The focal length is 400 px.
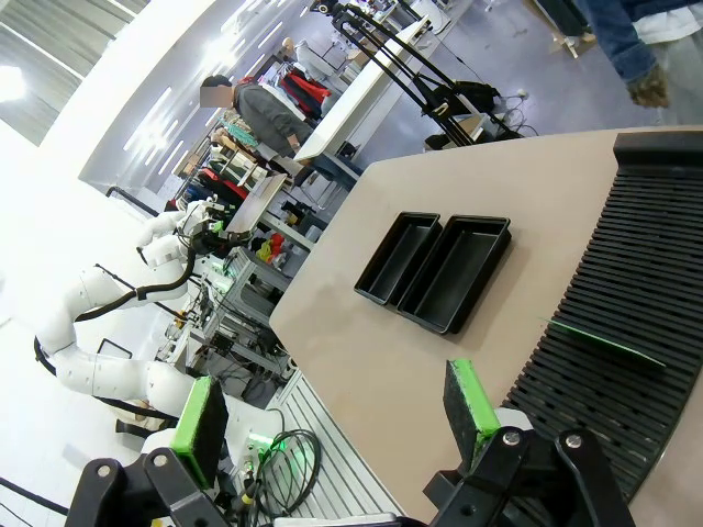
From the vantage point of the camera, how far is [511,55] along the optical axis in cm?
283.2

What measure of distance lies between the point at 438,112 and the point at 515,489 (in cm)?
170.6

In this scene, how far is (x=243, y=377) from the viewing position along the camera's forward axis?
3.312 m

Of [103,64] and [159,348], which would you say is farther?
[103,64]

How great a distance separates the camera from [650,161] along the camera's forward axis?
36.5 cm

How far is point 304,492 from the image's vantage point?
0.811 metres

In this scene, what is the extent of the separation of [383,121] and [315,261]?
141.45 inches

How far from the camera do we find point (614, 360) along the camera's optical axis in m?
0.315

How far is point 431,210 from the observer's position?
78.2 centimetres

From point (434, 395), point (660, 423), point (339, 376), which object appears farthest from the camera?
point (339, 376)

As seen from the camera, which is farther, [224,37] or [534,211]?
[224,37]

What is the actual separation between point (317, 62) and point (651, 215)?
4.971m

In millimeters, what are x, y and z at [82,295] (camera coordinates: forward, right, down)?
(823, -665, 59)

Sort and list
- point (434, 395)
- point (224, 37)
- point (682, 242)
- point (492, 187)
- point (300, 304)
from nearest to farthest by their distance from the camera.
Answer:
point (682, 242), point (434, 395), point (492, 187), point (300, 304), point (224, 37)

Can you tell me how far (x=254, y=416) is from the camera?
102.7 centimetres

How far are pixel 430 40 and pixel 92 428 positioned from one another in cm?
509.2

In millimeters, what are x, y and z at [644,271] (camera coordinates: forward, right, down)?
(331, 297, 0)

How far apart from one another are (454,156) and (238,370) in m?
2.967

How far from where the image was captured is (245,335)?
308.5 cm

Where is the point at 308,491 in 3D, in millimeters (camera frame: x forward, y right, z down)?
(813, -103, 501)

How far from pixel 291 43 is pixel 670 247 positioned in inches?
208.86

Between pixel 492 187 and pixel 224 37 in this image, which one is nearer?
pixel 492 187

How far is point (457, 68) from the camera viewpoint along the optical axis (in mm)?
3458
